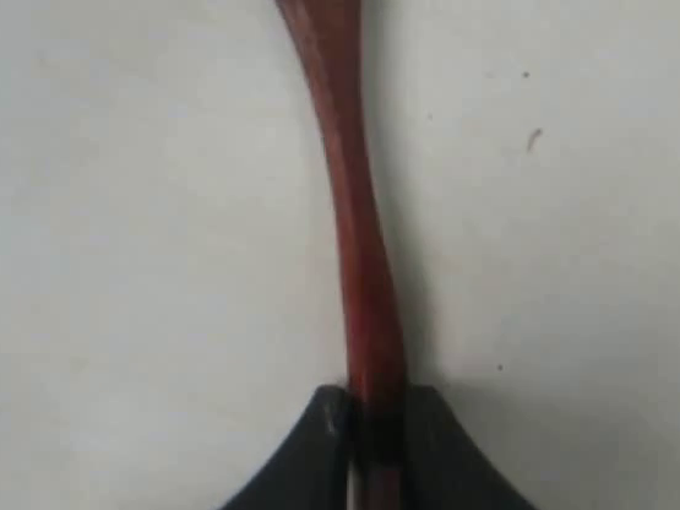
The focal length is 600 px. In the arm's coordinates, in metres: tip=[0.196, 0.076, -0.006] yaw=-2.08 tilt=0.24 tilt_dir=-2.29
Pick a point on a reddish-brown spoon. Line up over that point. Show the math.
Reddish-brown spoon: at (325, 27)
Where the gripper would land: (378, 429)
Error right in the picture ≈ -0.009 m
Error up in the picture ≈ 0.074 m
Picture right, in the arm's axes = (cos(yaw), sin(yaw)) = (cos(-2.08), sin(-2.08)) = (-0.487, -0.873)
Picture up, in the arm's axes = (-sin(yaw), cos(yaw)) = (0.873, -0.487)
Move = error right × picture right + error up × picture up = -0.009 × (-0.487, -0.873) + 0.074 × (0.873, -0.487) = (0.069, -0.028) m
New position = tip + move = (0.196, 0.076) + (0.069, -0.028) = (0.265, 0.048) m
Distance to move = √(0.069² + (-0.028)²) = 0.074 m
Lined up before the move (within 0.02 m)? 0.074 ≥ 0.02, so no
